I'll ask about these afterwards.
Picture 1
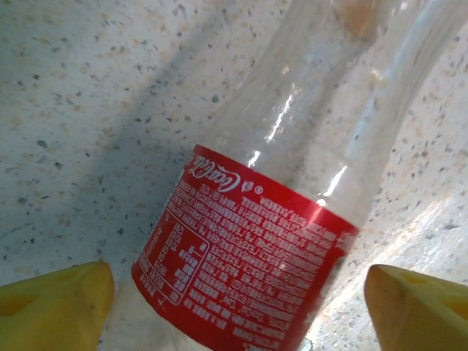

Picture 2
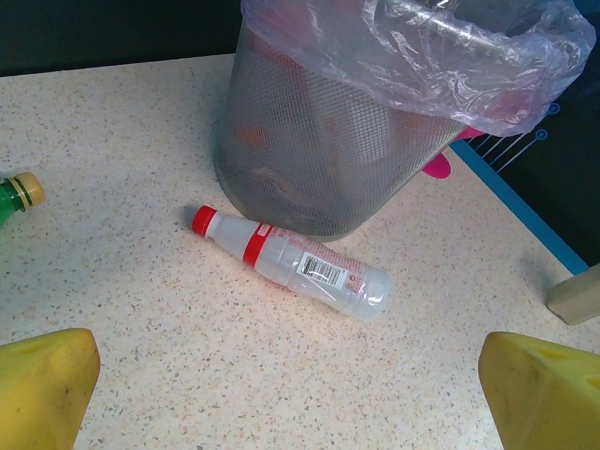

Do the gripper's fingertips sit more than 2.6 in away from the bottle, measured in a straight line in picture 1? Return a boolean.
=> false
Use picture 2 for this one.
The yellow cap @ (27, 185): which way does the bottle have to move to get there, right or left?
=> left
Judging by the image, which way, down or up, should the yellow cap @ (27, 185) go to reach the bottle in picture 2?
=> down
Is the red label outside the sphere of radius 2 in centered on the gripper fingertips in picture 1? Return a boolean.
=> false
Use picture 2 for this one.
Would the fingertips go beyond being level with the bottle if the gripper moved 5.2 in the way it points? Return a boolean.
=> false
